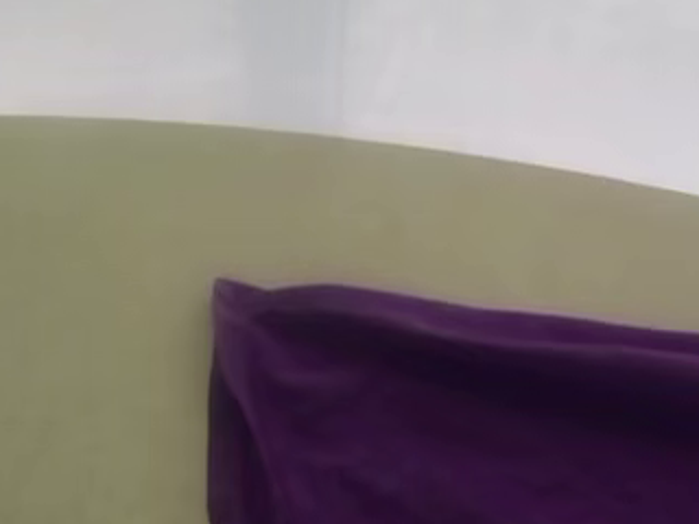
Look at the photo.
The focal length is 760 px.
Q1. So how far away from us is the surface at (234, 446) in this picture? Give it in cm. Leave out the unit.
A1. 31

Q2. Is the surface at (112, 374) farther from the camera than the surface at (206, 522), or is it the other way around?
A2. surface at (112, 374)

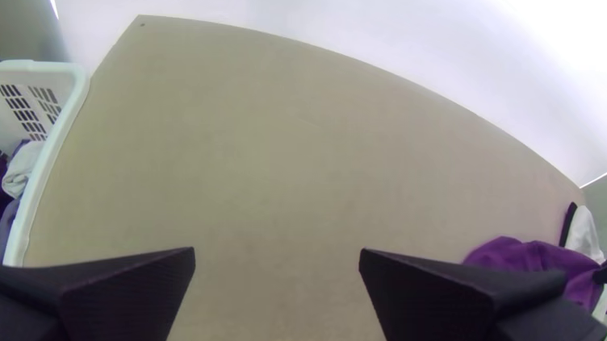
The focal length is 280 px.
Q3. So how far away from us is the surface at (328, 313) in this picture? Give it in cm. Leave out the unit.
A3. 24

Q4. Is the surface at (330, 269) farther from the camera than the surface at (412, 173), or is it the other way around?
A4. surface at (412, 173)

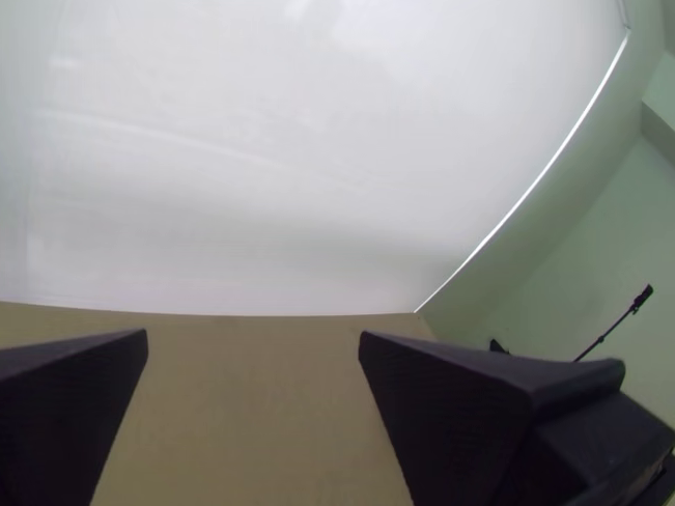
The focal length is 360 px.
Q5. So how far away from us is the surface at (74, 128) in this picture? Give it in cm. Leave out the unit.
A5. 35

Q6. Is the surface at (344, 140) farther from the camera than the surface at (255, 281), or is it the other way around?
A6. surface at (255, 281)

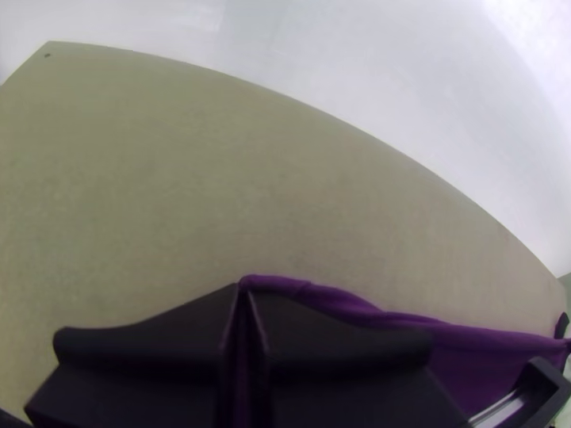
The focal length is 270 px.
Q7. So how far away from us is the surface at (90, 23) in this picture? Give it in cm. Leave out the unit.
A7. 24

Q8. Is the surface at (368, 415) farther from the camera than the surface at (336, 17), or is it the other way around?
A8. surface at (336, 17)

